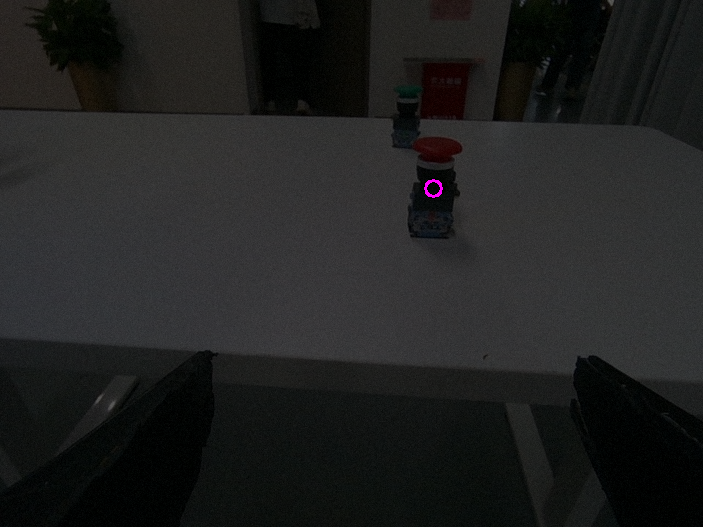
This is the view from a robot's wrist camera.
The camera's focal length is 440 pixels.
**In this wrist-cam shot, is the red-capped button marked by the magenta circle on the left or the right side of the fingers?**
right

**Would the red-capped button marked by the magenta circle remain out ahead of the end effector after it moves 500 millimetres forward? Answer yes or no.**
no

